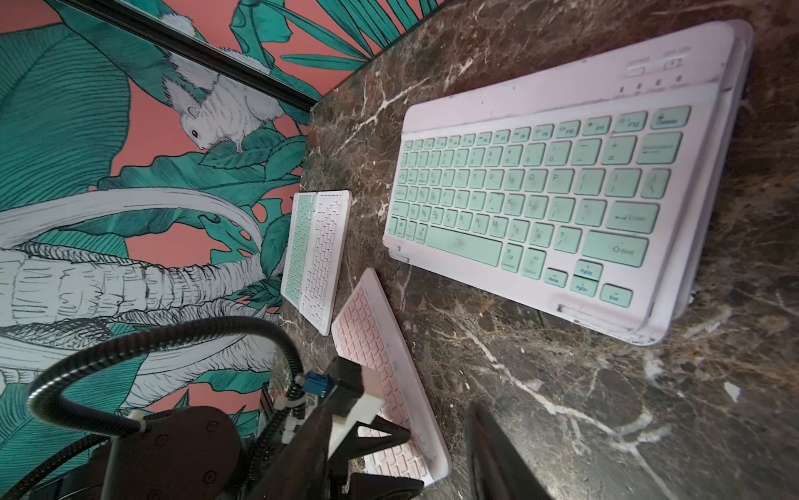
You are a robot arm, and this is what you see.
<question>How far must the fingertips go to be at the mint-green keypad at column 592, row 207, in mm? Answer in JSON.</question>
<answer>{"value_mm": 154}</answer>
